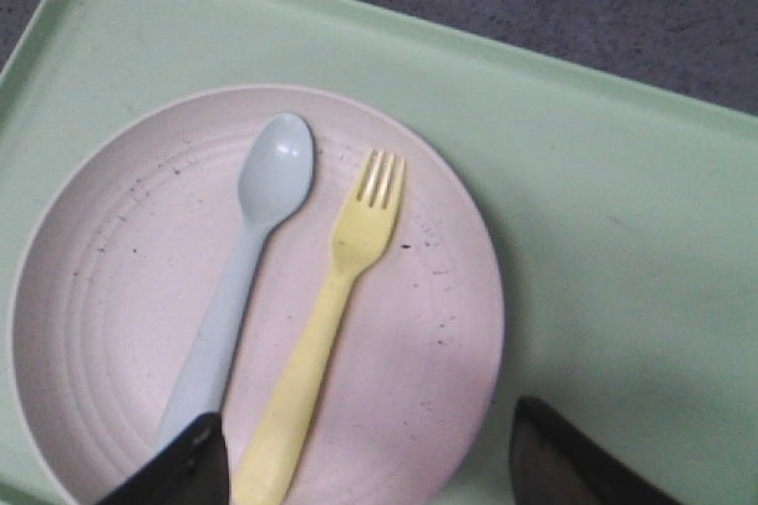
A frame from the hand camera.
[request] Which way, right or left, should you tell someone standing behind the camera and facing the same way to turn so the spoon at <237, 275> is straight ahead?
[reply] Left
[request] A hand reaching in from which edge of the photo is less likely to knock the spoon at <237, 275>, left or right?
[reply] Right
